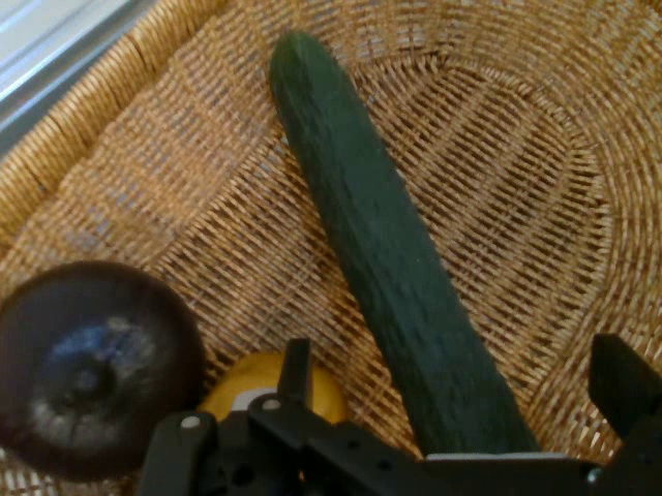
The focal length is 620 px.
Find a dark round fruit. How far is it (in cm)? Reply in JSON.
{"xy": [101, 355], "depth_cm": 22.0}
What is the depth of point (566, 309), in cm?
28.3
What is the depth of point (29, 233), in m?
0.26
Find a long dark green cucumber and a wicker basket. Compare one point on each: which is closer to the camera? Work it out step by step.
Long dark green cucumber: pixel (460, 405), depth ≈ 21.1 cm
Wicker basket: pixel (515, 109), depth ≈ 31.8 cm
Comparison: 21.1 < 31.8
Closer to the camera: long dark green cucumber
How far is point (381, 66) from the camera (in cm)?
33.3
